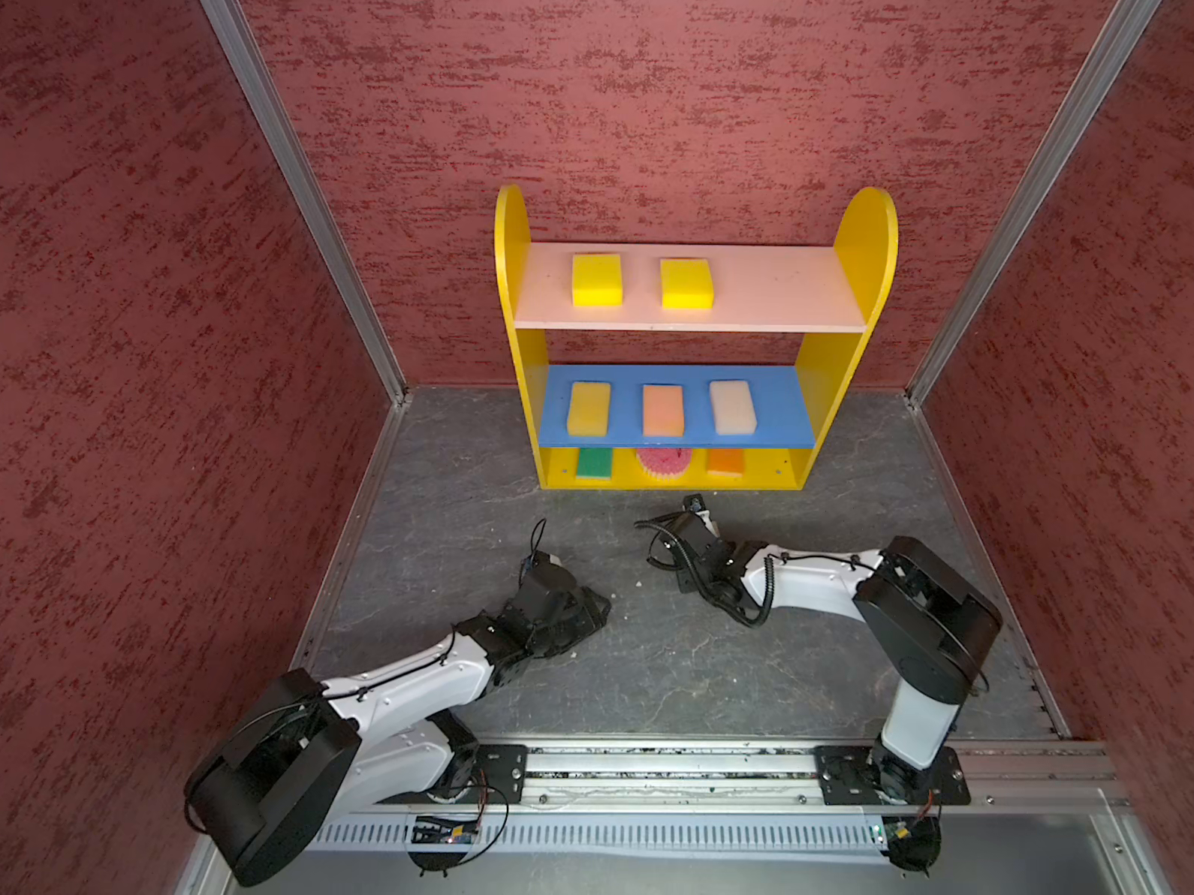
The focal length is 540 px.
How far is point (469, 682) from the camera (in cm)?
58.1
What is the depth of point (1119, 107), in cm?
77.8
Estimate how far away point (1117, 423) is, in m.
0.761
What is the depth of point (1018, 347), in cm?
96.2
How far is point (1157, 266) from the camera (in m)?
0.706
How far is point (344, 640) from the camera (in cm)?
87.0
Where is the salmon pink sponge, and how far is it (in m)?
(663, 405), 0.983 m
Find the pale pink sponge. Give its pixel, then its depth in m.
(734, 405), 0.991 m
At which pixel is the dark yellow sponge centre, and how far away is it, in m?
(589, 412), 0.980 m
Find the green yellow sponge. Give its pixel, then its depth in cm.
(594, 462), 107.1 cm
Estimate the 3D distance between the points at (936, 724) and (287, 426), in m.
0.990
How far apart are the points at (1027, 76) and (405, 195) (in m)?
0.984
